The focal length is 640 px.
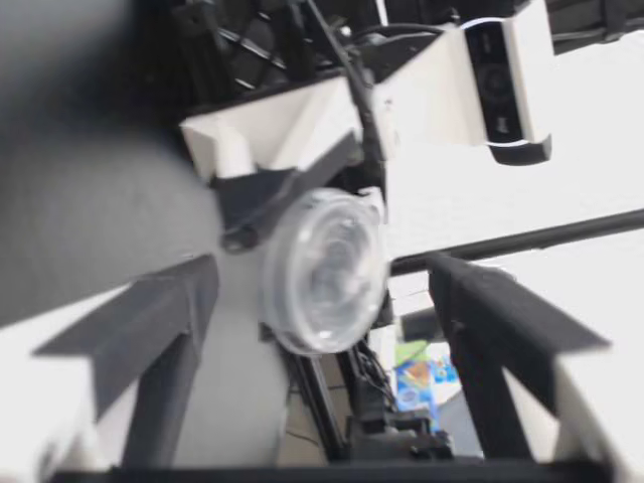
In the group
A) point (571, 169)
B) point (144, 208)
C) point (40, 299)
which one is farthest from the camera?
point (571, 169)

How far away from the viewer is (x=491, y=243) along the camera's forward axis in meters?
0.76

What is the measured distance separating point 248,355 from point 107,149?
0.709 ft

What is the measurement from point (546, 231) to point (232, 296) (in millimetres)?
411

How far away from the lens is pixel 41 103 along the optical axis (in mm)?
315

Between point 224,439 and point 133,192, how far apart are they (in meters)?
0.18

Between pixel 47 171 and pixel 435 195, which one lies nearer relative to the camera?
pixel 47 171

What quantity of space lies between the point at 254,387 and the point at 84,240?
23.2cm

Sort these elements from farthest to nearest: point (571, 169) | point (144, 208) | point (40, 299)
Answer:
1. point (571, 169)
2. point (144, 208)
3. point (40, 299)

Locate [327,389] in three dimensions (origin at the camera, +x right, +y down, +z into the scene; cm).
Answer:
(-1.6, 16.6, 70.3)

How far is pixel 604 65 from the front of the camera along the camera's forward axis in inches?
27.87

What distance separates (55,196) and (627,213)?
0.63 m

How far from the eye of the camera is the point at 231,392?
46.8 centimetres

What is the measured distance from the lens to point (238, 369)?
49.0cm

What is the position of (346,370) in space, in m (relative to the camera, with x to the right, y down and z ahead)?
(0.006, 0.178, 0.859)

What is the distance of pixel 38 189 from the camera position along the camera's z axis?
29.9 centimetres

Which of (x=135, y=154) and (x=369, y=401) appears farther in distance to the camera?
(x=369, y=401)

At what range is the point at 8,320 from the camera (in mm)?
262

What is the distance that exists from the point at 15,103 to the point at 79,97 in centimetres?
5.8

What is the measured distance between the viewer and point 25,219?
28.5 centimetres

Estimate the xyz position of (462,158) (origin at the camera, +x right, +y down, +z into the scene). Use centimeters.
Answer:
(14.1, -9.4, 75.5)

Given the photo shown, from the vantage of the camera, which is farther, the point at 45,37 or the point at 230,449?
the point at 230,449

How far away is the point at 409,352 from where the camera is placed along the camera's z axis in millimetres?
1364
